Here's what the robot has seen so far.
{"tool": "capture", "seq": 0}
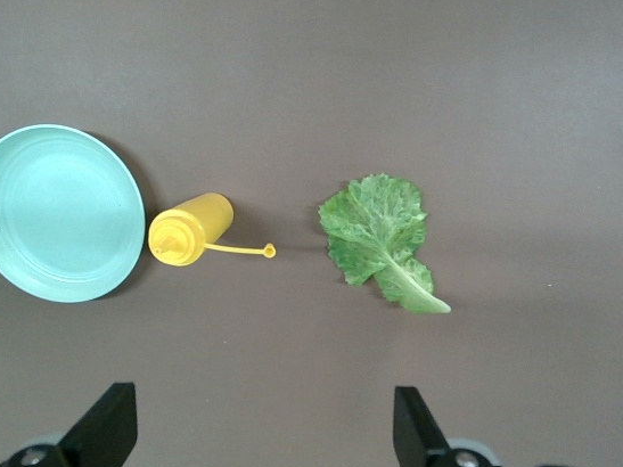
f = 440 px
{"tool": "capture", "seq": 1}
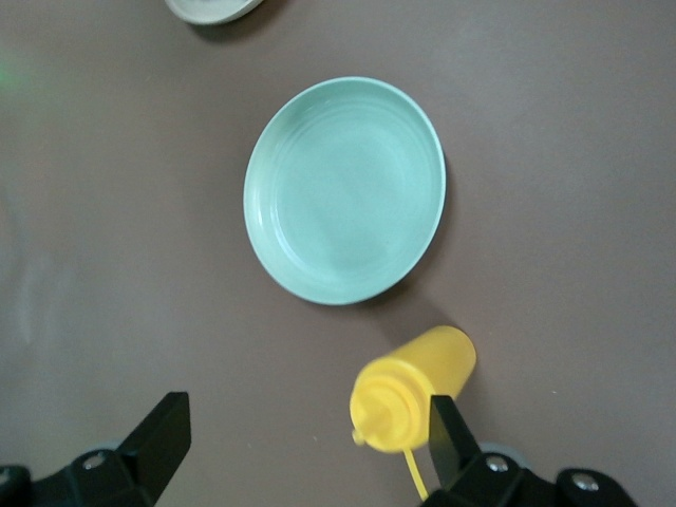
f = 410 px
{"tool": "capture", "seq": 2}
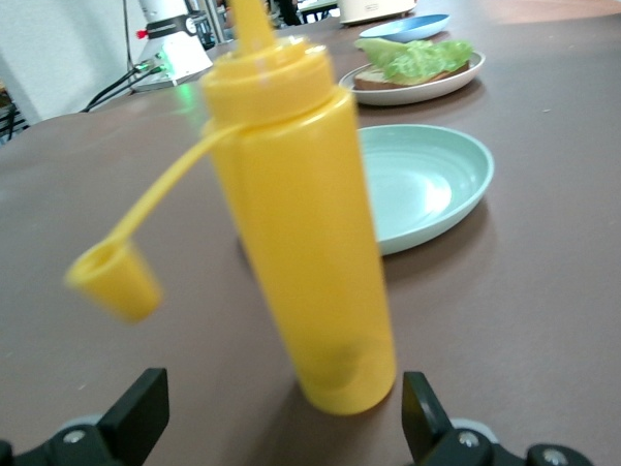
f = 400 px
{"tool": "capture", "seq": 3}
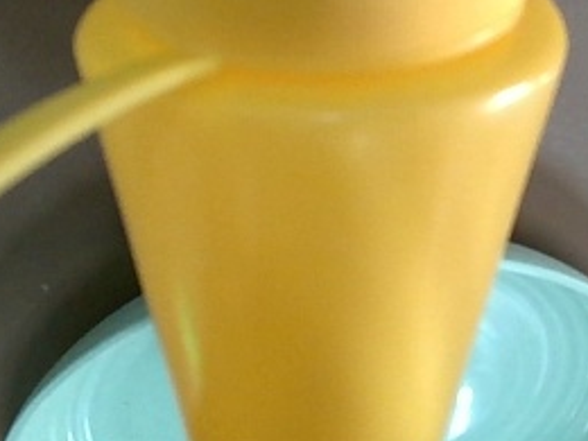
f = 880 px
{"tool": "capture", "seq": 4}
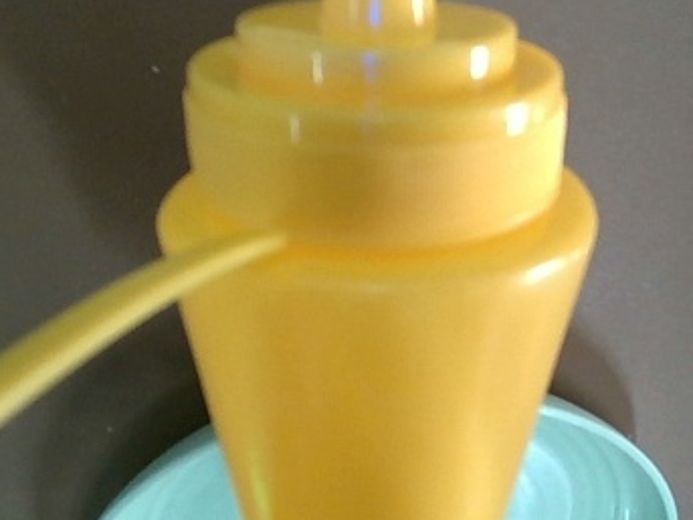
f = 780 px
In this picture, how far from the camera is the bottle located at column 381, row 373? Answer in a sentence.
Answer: The range from the camera to the bottle located at column 381, row 373 is 7.2 centimeters.
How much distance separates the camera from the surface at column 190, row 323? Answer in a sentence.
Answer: The camera is separated from the surface at column 190, row 323 by 7.8 centimeters.
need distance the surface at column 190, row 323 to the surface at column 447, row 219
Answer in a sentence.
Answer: In the real scene, the surface at column 190, row 323 and the surface at column 447, row 219 are separated by 2.7 centimeters, point to point.
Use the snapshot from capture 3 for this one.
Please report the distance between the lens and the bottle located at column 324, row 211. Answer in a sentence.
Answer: As far as I can tell, the bottle located at column 324, row 211 is 7.6 centimeters from the camera.
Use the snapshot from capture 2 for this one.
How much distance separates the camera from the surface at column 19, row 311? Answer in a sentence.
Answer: The photo places the surface at column 19, row 311 at a depth of 31.4 centimeters.
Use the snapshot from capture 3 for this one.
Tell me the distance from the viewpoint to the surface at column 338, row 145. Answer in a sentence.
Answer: The surface at column 338, row 145 sits 7.4 centimeters from the camera.
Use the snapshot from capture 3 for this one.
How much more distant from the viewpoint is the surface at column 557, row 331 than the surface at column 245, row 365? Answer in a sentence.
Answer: The difference in camera distance, the surface at column 557, row 331 minus the surface at column 245, row 365, is 19.1 centimeters.
